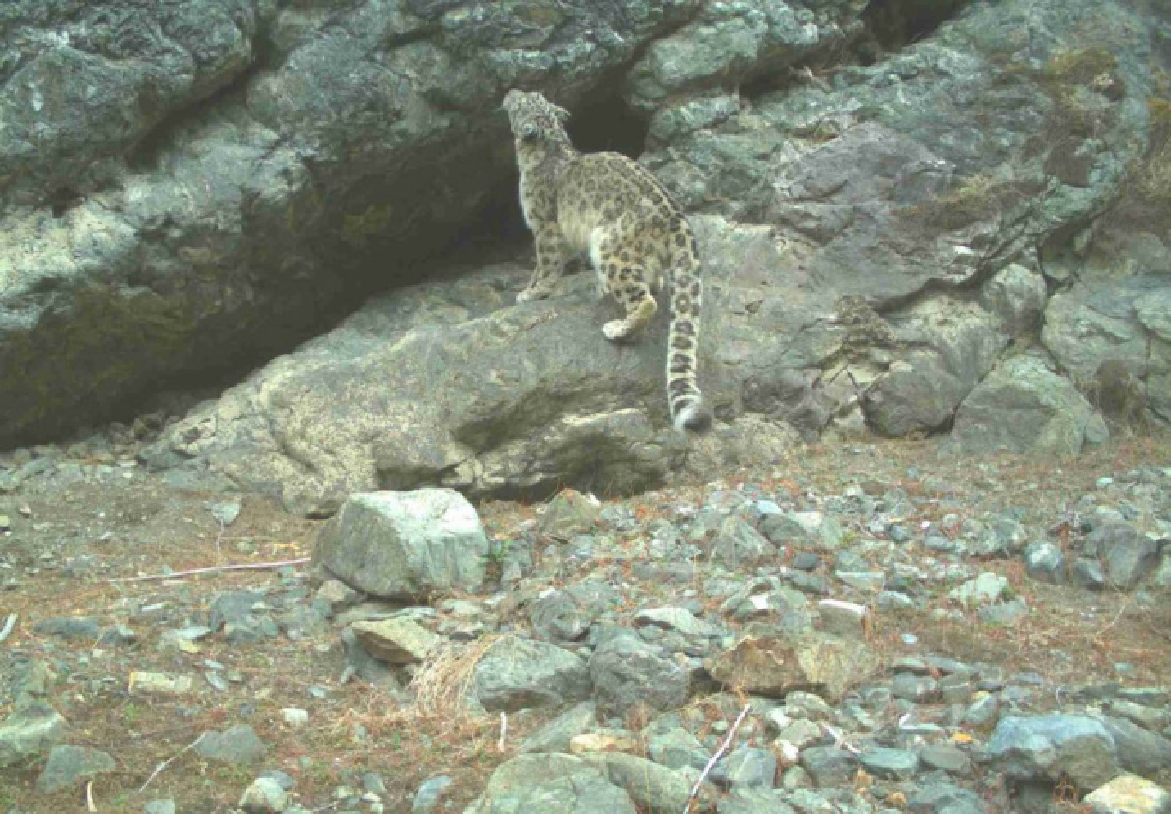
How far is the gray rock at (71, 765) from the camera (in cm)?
470.7
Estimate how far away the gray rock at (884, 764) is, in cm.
464.5
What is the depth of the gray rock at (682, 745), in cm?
477.3
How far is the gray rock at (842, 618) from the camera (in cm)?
581.6
